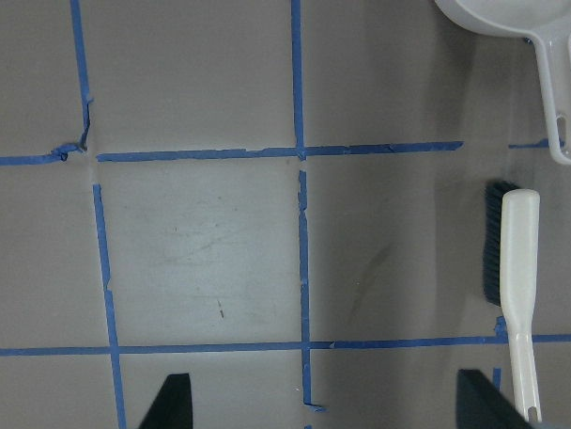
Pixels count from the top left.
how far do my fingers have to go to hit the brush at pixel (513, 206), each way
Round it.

Right by 9 inches, up by 2 inches and forward by 12 inches

